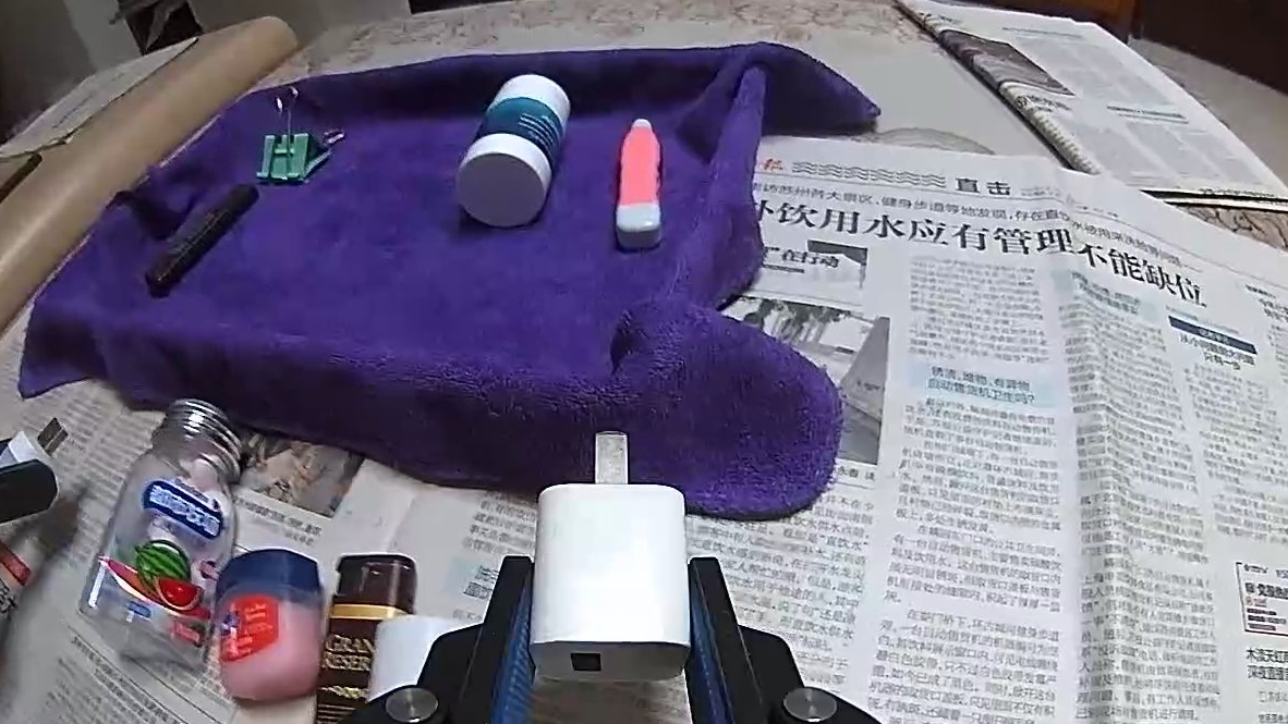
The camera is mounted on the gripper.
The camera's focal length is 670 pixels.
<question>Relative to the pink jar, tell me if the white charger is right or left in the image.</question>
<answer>right</answer>
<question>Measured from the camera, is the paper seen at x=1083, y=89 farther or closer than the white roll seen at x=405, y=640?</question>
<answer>farther</answer>
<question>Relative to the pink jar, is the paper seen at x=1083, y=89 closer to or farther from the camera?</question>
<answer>farther</answer>
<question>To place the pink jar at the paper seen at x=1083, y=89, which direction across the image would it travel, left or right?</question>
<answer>right</answer>
